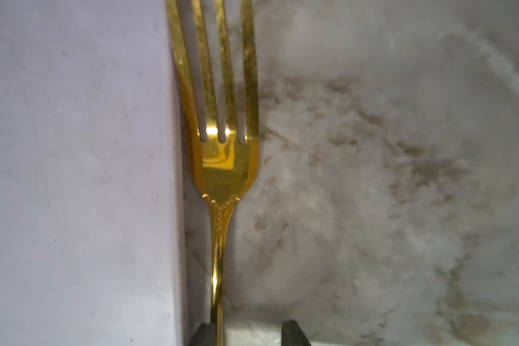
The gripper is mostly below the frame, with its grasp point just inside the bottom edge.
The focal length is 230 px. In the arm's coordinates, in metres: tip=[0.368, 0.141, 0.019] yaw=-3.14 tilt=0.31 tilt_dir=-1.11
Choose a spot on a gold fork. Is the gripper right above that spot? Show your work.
Gold fork: pixel (223, 162)
Going straight down, the gripper lands at: (252, 326)
Offset right in the image: about -0.011 m
Offset up in the image: about 0.065 m
Image right, in the arm's axes = (cos(yaw), sin(yaw)) = (cos(-3.14), sin(-3.14)) = (-1.000, -0.002)
Image up, in the arm's axes = (-sin(yaw), cos(yaw)) = (0.002, -1.000)
Move = offset right * image right + offset up * image up = -0.011 * (-1.000, -0.002) + 0.065 * (0.002, -1.000) = (0.011, -0.065) m
Target = tip + move = (0.368, 0.141) + (0.011, -0.065) = (0.379, 0.076) m
Length of the move = sqrt(0.011^2 + (-0.065)^2) = 0.066 m
Lined up (within 0.02 m)? 0.066 >= 0.02, so no
